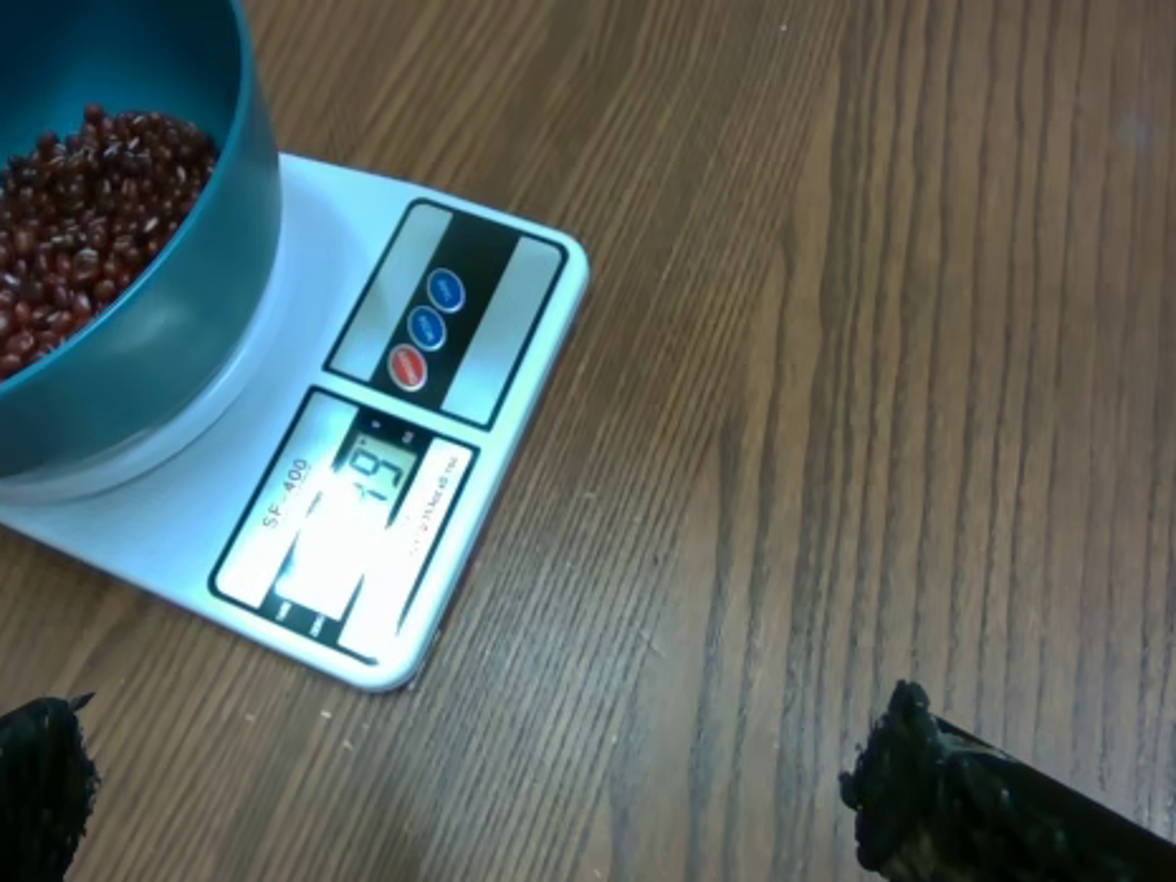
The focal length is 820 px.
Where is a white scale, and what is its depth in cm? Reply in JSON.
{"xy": [289, 509], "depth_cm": 23.6}
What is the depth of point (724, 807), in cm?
20.6
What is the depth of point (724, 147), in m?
0.28
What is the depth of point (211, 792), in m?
0.23
